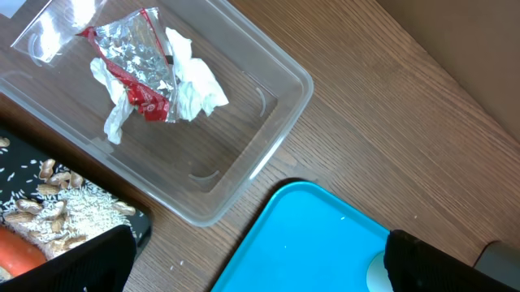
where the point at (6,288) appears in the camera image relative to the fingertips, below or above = below
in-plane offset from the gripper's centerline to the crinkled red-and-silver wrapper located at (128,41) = 5 inches to the left, then 2 inches up
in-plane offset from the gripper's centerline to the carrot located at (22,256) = 10 inches to the left, then 6 inches down
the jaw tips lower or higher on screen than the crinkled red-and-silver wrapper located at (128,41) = lower
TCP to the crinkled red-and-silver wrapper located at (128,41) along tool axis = 9 inches
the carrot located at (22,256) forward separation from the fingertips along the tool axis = 5 inches
